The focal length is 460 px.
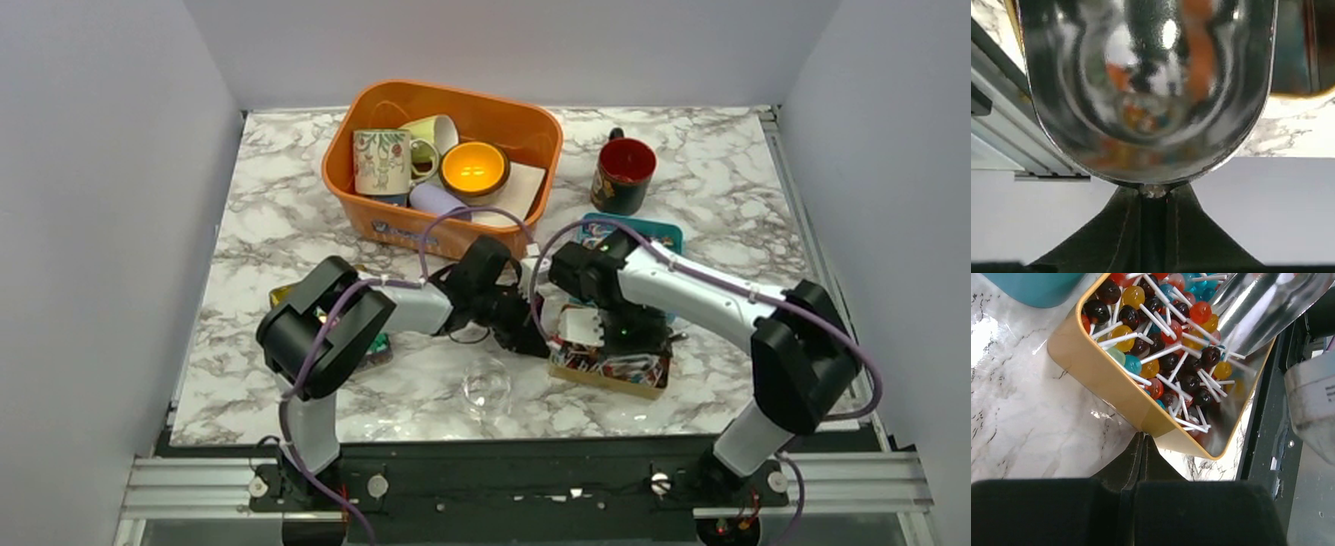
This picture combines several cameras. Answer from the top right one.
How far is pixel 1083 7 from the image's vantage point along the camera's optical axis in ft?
0.356

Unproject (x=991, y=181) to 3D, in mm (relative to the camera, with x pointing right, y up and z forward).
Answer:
(-195, -54, 569)

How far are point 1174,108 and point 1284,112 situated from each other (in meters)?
0.239

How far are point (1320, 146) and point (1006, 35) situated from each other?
300 mm

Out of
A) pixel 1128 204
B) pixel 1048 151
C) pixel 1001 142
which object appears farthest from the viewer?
pixel 1048 151

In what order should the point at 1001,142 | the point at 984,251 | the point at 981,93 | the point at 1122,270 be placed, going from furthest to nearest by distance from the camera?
the point at 984,251 > the point at 1001,142 > the point at 981,93 > the point at 1122,270

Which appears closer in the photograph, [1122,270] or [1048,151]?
[1122,270]

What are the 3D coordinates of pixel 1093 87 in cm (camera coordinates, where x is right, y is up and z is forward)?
(-1.5, 1.3, 12.1)

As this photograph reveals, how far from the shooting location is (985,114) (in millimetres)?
367

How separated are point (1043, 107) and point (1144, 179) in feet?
0.105

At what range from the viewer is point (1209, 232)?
3.70 inches

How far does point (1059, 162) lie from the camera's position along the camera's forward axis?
1.717 feet

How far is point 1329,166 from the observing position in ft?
1.689

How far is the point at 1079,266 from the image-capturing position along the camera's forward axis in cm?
7.7

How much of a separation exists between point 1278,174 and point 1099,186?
20.9cm

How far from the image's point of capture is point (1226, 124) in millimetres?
122

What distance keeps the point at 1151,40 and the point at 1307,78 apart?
4.08 inches

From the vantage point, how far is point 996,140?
0.443m

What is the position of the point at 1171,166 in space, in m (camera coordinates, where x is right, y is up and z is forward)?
(0.005, -0.008, 0.119)

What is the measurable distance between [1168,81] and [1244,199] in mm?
420

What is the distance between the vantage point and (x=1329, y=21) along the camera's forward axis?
0.608 ft

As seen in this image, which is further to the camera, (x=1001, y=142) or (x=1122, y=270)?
(x=1001, y=142)

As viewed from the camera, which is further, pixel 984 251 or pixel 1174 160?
pixel 984 251
